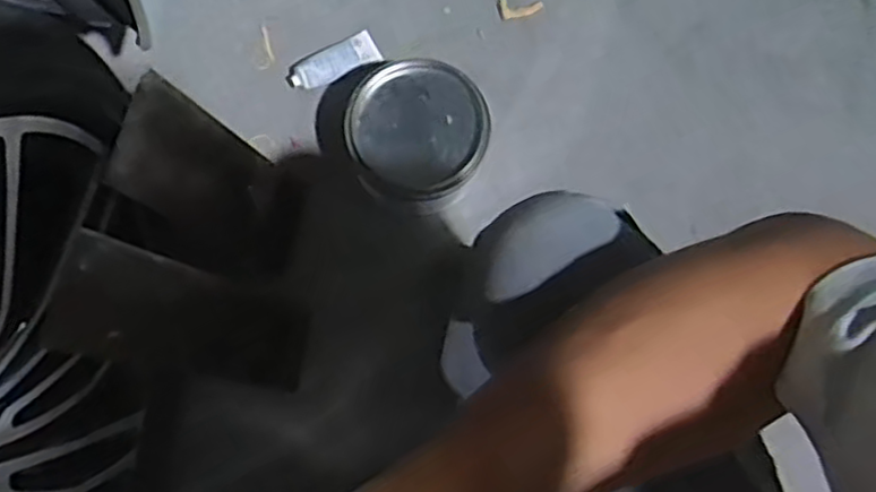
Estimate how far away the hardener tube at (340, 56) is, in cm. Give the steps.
Opposite edges: (288, 83), (375, 43)
Actual span ≈ 11.7 cm
Apparent span = √((375 - 288)² + (83 - 43)²) = 96 px
Focal length ≈ 770 px
Distance from the camera = focal length · actual span / apparent span = 770 · 11.7 / 96 = 93.8 cm
